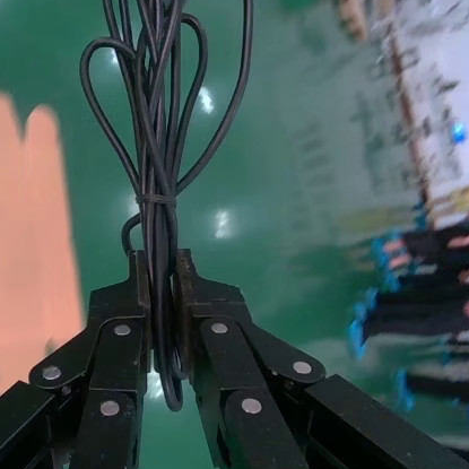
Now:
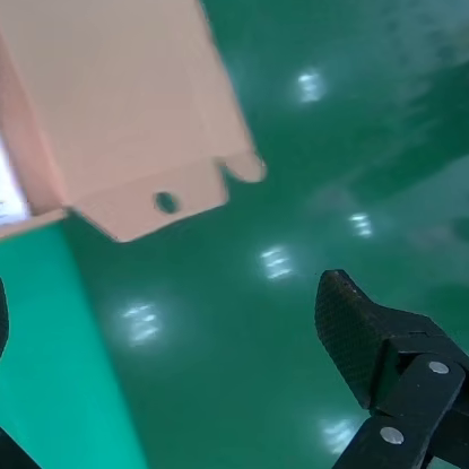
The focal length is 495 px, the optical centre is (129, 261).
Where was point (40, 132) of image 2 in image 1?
out of view
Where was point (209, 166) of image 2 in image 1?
[41, 347]
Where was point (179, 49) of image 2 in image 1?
[40, 240]
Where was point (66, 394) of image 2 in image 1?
out of view
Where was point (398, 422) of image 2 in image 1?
on the gripper
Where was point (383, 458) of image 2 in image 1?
on the gripper
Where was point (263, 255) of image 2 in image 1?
hidden
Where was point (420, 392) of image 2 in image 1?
on the gripper
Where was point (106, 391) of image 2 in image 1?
out of view
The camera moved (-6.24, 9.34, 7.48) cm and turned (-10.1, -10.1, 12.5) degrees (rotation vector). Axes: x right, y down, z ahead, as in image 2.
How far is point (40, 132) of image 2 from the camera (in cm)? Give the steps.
Same point in image 1: out of view, so can't triangulate
Depth by eye ≈ 37.1 cm
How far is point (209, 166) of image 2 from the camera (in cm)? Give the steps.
Same point in image 1: (41, 347)
Lens distortion: small
Without the rotation = (41, 347) rotated by (10.1, 10.1, -12.5) degrees = (140, 266)
Disparity in y = 266 - 166 = 100 px
Pixels from centre = 266 - 261 = 5 px
Depth = (focal length · move down - pixels from centre · move ahead) / disparity = (495 · 9.34 - 5 · 7.48) / 100 = (4623.3 - 37.4) / 100 = 4585.9 / 100 = 45.9 cm
